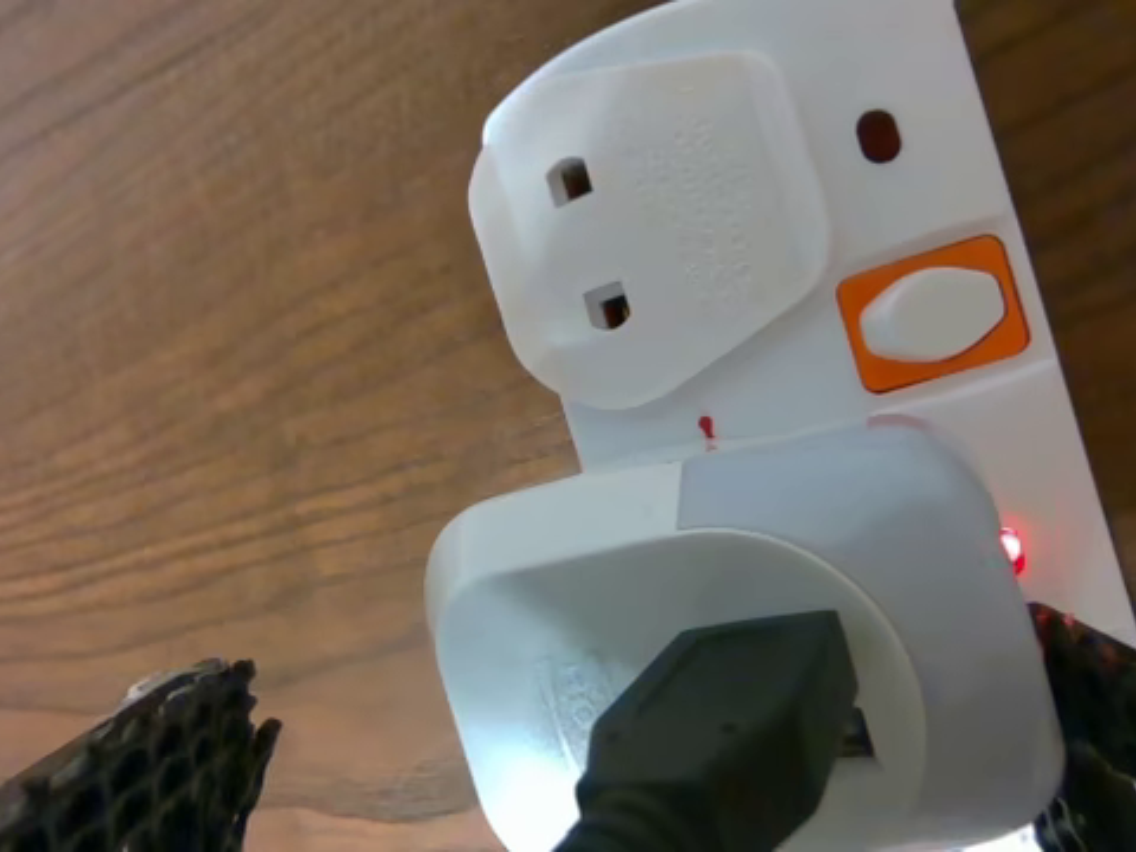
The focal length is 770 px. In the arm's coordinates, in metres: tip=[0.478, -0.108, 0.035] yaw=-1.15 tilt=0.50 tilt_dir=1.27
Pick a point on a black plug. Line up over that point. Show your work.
Black plug: at (732, 708)
Spot straight below the gripper: (592, 704)
Gap right in the picture ≈ 0.024 m
Gap up in the picture ≈ 0.019 m
Picture right, in the arm's axes = (cos(yaw), sin(yaw)) = (cos(-1.15), sin(-1.15)) = (0.408, -0.913)
Picture up, in the arm's axes = (-sin(yaw), cos(yaw)) = (0.913, 0.408)
Move = gap right × picture right + gap up × picture up = 0.024 × (0.408, -0.913) + 0.019 × (0.913, 0.408) = (0.027, -0.014) m
Goal = tip + move = (0.478, -0.108) + (0.027, -0.014) = (0.505, -0.122) m
Distance to move = √(0.027² + (-0.014)²) = 0.030 m
Already lined up (within 0.02 m)? 0.030 ≥ 0.02, so no
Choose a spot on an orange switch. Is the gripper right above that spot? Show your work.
Orange switch: at (931, 313)
Spot straight below the gripper: (592, 704)
Gap right in the picture ≈ 0.036 m
Gap up in the picture ≈ 0.049 m
Picture right, in the arm's axes = (cos(yaw), sin(yaw)) = (cos(-1.15), sin(-1.15)) = (0.408, -0.913)
Picture up, in the arm's axes = (-sin(yaw), cos(yaw)) = (0.913, 0.408)
Move = gap right × picture right + gap up × picture up = 0.036 × (0.408, -0.913) + 0.049 × (0.913, 0.408) = (0.059, -0.013) m
Goal = tip + move = (0.478, -0.108) + (0.059, -0.013) = (0.537, -0.121) m
Distance to move = √(0.059² + (-0.013)²) = 0.060 m
Lined up (within 0.02 m)? 0.060 ≥ 0.02, so no
